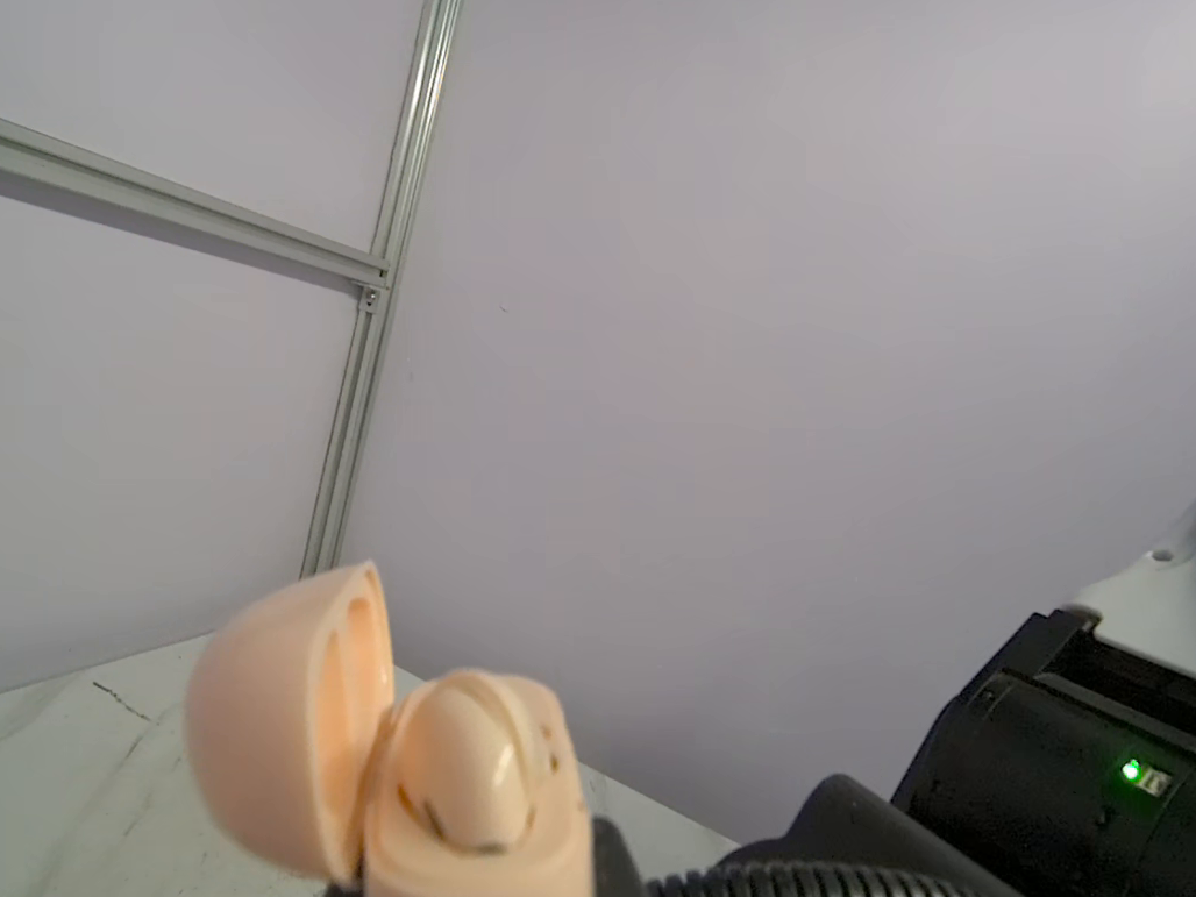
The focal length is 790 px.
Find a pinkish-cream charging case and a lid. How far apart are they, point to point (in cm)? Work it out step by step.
Pinkish-cream charging case: pixel (419, 798), depth ~ 7.1 cm
Lid: pixel (287, 702), depth ~ 7.2 cm
Offset in the image plane ~ 1.5 cm
Depth offset = 7.2 - 7.1 = 0.1 cm
Total distance = sqrt(offset in the image plane**2 + depth offset**2) = sqrt(1.5**2 + 0.1**2) = 1.5 cm
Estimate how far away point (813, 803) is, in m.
0.171
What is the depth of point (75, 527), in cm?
66.8
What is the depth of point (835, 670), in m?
0.734
